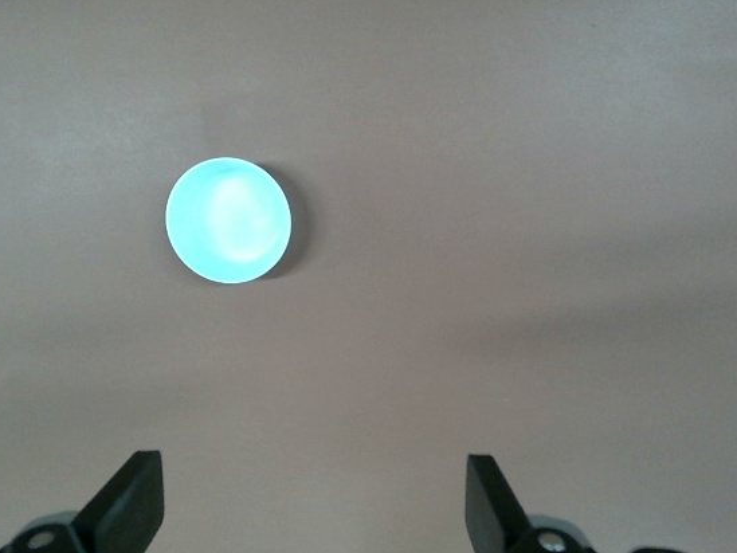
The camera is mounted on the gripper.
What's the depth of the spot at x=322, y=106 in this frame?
0.509 m
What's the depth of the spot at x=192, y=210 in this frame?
0.513 m
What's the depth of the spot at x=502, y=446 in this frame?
0.581 m
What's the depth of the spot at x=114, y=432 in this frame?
0.581 m
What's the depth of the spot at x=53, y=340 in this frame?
0.559 m
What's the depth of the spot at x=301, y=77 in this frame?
0.503 m
